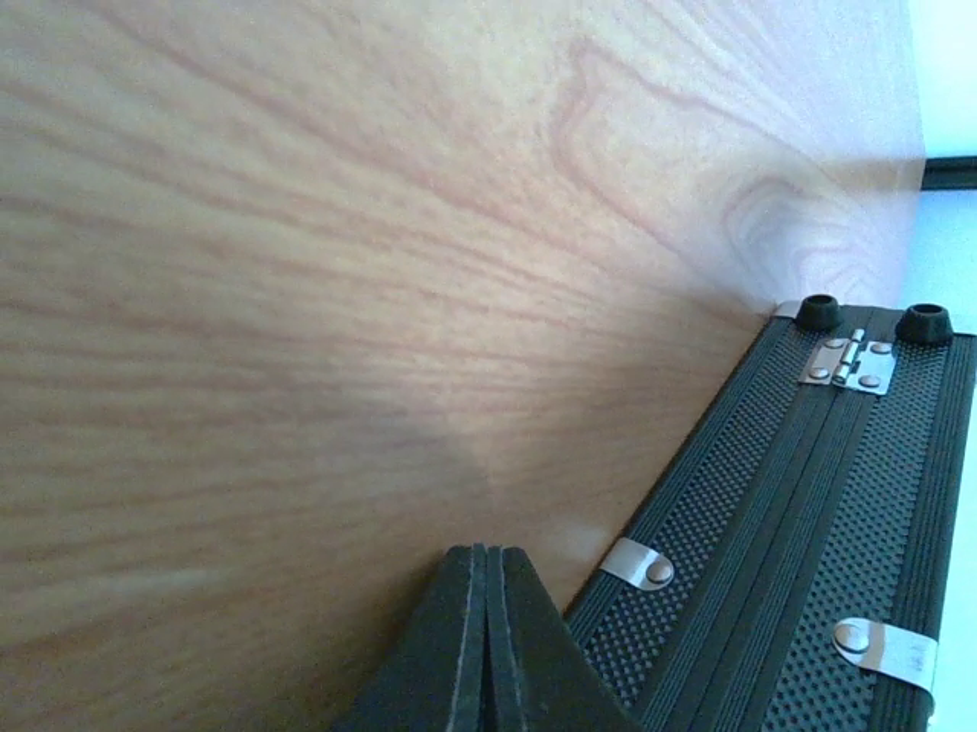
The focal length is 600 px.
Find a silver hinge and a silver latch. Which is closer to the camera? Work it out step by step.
Silver hinge: pixel (857, 365), depth ≈ 16.9 cm
Silver latch: pixel (638, 565), depth ≈ 13.0 cm
Comparison: 13.0 < 16.9
Closer to the camera: silver latch
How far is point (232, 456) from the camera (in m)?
0.058
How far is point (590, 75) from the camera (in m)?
0.098
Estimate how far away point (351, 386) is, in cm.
6.9
